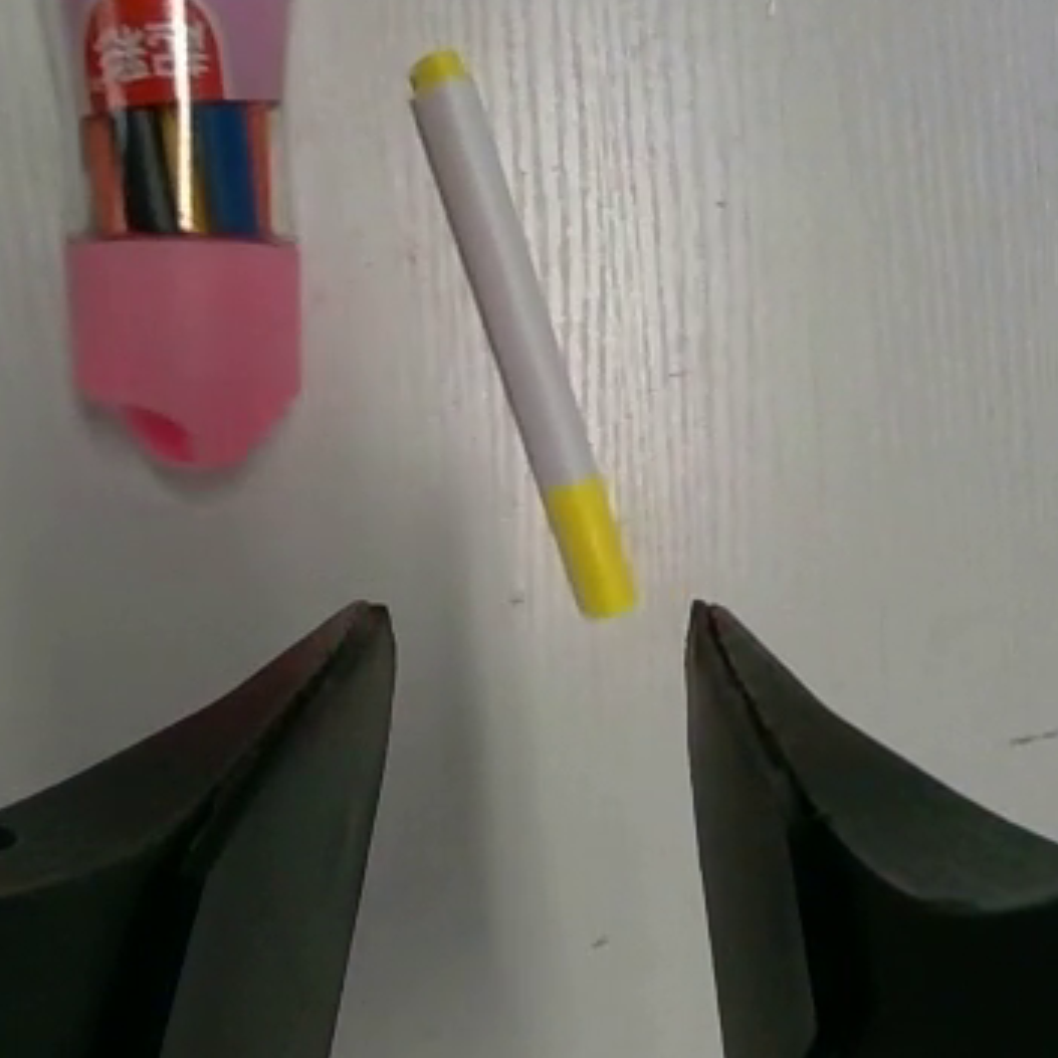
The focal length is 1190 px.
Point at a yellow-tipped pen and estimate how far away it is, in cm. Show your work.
Location: (516, 336)
Edges: (431, 56), (615, 617)
Apparent size = √((615 − 431)² + (617 − 56)²) = 590 px
Real size ≈ 12.3 cm
Distance from the camera = focal length × real size ÷ apparent size = 1190 × 12.3 ÷ 590 = 24.8 cm
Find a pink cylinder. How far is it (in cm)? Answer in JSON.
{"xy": [173, 97], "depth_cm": 20.0}
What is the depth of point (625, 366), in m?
0.26
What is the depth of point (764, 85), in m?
0.26
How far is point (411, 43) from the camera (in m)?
0.24
